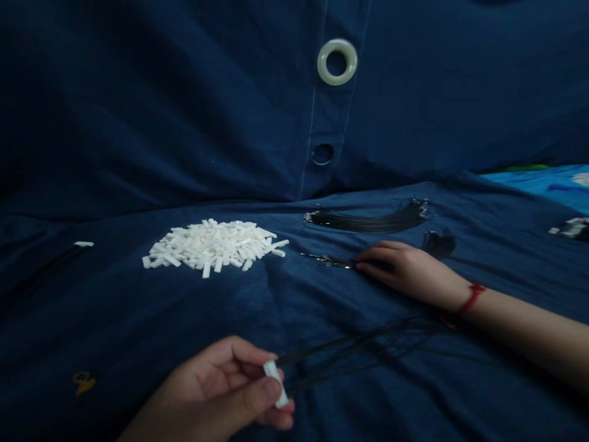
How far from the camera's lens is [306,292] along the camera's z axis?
0.833 ft

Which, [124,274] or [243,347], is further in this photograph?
[124,274]

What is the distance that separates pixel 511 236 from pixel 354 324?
382mm

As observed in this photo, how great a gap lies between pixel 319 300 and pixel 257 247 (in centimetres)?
13.8

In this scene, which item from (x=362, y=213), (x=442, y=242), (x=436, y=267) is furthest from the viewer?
(x=362, y=213)

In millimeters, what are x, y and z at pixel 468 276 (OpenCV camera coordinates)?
(241, 103, 298)

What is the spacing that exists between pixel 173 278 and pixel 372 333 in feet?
0.863

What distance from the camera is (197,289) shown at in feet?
0.814

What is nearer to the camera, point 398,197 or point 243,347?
point 243,347

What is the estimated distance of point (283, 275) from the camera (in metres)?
0.277

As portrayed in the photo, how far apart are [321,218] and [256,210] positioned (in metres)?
0.147

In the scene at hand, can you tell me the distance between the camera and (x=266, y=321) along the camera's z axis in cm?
21.6

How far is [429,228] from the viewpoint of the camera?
1.364ft

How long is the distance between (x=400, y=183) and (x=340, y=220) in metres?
0.268

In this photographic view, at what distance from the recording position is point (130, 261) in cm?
28.8

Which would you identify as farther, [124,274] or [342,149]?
[342,149]

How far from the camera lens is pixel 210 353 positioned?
0.147 meters

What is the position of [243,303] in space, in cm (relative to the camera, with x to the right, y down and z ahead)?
(-6.3, 13.6, 23.4)

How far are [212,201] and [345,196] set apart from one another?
13.22 inches

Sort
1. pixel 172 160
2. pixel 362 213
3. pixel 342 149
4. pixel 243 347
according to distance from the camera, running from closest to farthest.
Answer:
pixel 243 347, pixel 172 160, pixel 342 149, pixel 362 213

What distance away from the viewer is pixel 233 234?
0.327 meters

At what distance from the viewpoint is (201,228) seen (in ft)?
1.127

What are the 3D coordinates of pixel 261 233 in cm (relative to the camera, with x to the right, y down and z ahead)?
(-6.2, 3.1, 35.3)
